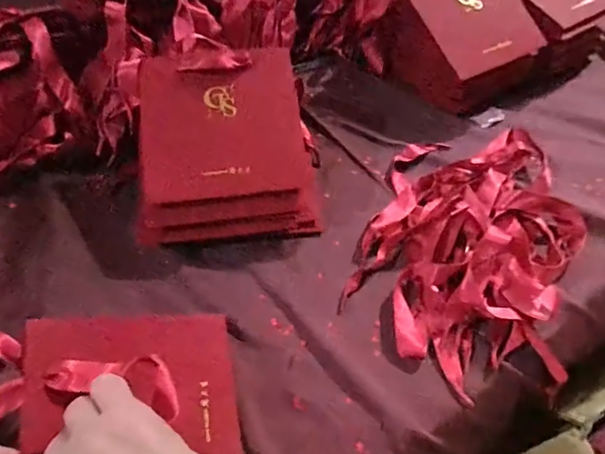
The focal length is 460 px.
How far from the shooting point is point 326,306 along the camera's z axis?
399 millimetres

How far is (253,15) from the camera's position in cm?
51.7

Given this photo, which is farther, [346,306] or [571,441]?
[571,441]

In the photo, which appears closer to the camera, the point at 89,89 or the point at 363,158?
the point at 89,89

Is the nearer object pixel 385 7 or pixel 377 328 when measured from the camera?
pixel 377 328

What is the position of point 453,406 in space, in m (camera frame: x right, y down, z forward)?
(0.118, 0.140, 0.357)

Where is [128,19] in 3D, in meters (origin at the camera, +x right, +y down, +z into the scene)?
(-0.165, -0.196, 0.429)

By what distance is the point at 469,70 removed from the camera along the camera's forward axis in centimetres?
50.9

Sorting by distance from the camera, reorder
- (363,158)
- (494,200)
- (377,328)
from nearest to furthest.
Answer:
(377,328) < (494,200) < (363,158)

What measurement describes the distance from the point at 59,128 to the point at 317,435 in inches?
14.64

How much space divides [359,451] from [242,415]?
90 mm

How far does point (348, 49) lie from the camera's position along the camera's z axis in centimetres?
59.9

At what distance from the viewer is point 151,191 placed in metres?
0.387

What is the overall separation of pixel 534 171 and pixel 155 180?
1.270 ft

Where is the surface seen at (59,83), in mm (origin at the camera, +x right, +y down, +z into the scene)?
(-231, -136, 432)

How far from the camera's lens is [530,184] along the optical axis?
47.9 centimetres

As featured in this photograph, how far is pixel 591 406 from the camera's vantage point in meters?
0.469

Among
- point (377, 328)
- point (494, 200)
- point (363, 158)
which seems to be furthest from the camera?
point (363, 158)

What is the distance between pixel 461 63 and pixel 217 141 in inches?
11.61

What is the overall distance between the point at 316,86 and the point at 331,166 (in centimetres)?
13.1

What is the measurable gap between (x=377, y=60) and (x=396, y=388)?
0.410 m

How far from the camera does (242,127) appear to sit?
41.4 centimetres

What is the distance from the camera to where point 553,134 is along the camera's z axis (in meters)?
0.544
